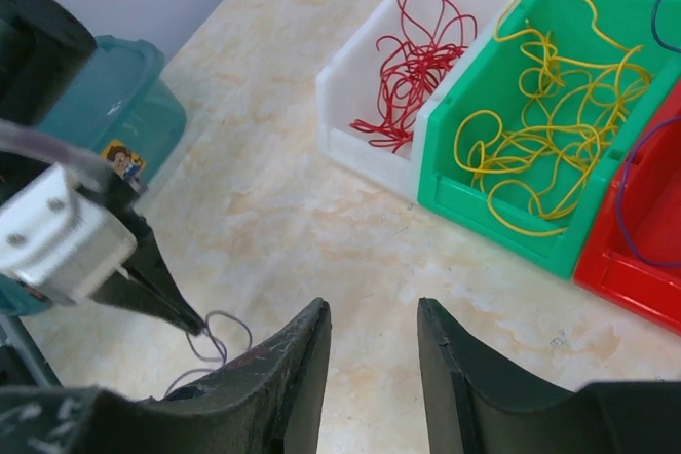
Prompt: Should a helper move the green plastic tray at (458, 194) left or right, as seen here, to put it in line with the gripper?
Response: Left.

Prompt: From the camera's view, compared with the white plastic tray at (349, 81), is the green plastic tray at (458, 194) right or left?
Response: Right.

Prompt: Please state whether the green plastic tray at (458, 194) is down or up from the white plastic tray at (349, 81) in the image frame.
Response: Down.

